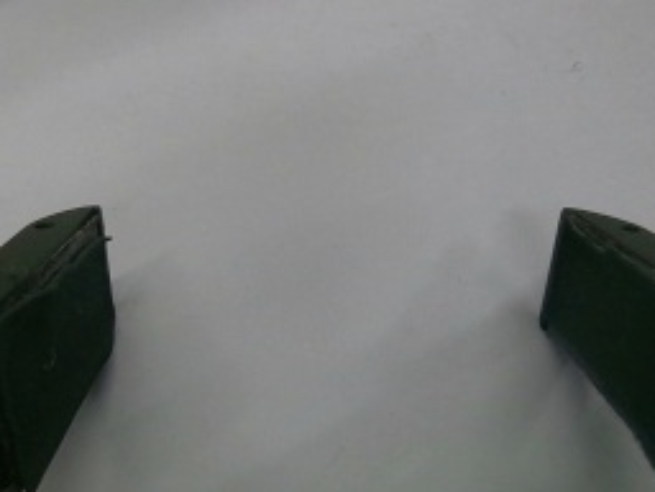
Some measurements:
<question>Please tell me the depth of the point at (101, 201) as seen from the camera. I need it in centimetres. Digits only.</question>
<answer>11.2</answer>
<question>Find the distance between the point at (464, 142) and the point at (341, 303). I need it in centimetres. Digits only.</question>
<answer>4.8</answer>
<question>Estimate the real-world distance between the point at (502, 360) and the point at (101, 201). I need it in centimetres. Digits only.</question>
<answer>8.5</answer>
